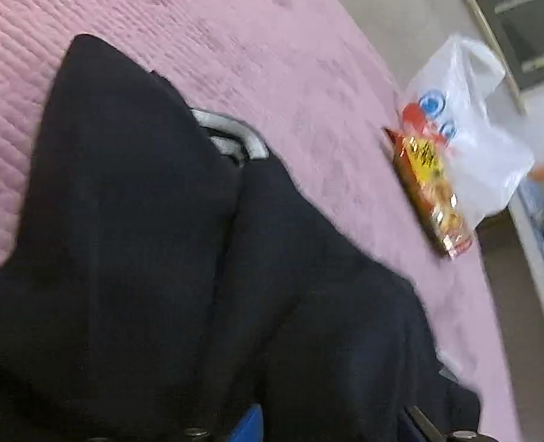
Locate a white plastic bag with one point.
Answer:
[466,123]

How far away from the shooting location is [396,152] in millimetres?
748

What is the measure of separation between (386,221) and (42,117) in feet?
1.536

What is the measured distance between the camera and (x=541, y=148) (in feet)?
6.811

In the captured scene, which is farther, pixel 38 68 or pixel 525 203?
pixel 525 203

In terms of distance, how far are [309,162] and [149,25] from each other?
0.719 ft

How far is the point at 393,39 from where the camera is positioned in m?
1.769

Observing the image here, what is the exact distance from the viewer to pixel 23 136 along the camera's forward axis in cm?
20.5

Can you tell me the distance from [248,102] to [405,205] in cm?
38.9

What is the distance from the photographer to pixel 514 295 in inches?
87.54

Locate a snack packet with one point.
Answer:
(432,195)

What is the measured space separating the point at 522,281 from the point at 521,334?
1.131 ft

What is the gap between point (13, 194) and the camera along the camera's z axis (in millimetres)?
188

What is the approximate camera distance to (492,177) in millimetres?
930

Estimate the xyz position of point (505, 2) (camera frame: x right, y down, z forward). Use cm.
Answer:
(100.8, -107.6, 168.5)

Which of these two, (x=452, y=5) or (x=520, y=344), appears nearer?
(x=452, y=5)

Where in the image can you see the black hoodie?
[145, 267]

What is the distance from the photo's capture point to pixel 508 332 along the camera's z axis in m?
2.120

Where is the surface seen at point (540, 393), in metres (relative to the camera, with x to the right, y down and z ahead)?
(1.313, 0.810, 1.770)

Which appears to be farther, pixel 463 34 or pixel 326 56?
pixel 463 34
